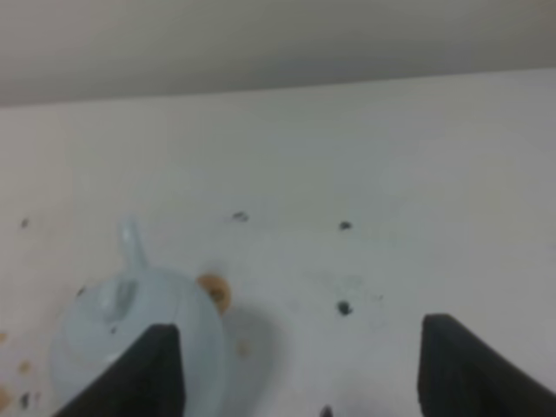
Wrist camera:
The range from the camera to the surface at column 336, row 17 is 510 millimetres.
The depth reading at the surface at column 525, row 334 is 256 millimetres.
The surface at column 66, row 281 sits 345 millimetres from the camera.
